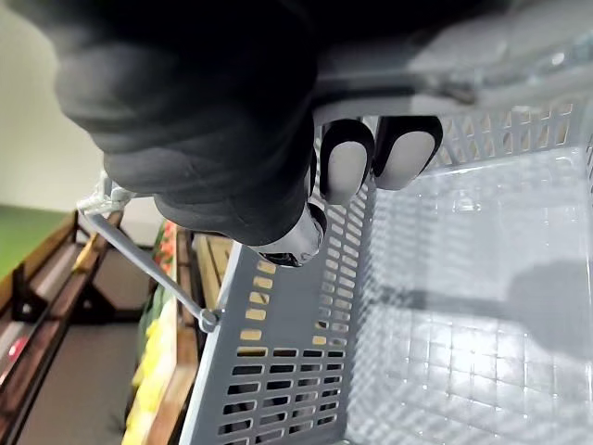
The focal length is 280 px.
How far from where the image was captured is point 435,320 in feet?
0.896

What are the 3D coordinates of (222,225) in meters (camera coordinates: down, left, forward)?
(-0.002, 0.020, 0.083)

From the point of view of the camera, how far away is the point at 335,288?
11.45 inches

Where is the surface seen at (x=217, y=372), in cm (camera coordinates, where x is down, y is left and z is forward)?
(9.5, 4.9, 19.0)

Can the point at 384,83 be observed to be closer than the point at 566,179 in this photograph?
Yes

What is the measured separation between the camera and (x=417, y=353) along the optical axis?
0.893ft

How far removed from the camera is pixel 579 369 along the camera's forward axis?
0.198 m

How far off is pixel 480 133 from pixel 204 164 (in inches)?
11.43

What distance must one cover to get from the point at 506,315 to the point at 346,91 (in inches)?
10.50

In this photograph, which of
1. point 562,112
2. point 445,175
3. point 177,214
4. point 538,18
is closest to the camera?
point 538,18

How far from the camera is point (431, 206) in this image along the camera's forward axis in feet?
1.006

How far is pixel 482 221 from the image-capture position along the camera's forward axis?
0.901 ft

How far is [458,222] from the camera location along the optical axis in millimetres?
287

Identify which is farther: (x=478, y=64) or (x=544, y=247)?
(x=544, y=247)

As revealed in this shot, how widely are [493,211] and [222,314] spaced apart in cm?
26.7

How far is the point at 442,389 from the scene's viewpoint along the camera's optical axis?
0.250 metres

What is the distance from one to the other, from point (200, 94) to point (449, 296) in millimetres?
296

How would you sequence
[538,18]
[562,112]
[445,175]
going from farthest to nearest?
[445,175], [562,112], [538,18]

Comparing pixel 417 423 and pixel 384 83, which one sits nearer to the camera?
pixel 384 83

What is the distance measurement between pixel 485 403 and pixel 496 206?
176 mm

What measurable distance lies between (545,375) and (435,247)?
13.2 centimetres

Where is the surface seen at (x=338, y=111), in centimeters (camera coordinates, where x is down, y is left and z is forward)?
(-3.3, -1.4, 7.7)

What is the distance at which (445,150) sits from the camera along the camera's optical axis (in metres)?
0.287
